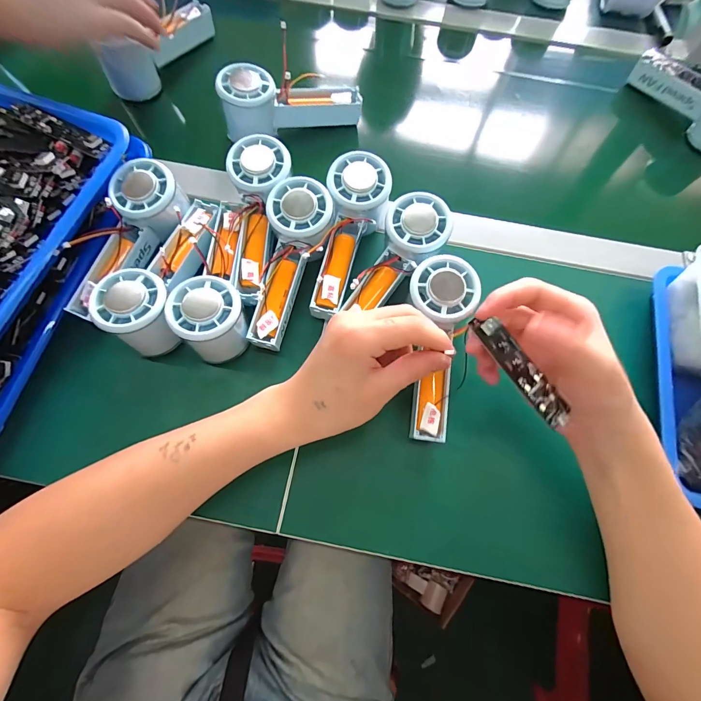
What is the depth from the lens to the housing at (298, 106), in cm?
40.0
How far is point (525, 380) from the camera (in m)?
0.24
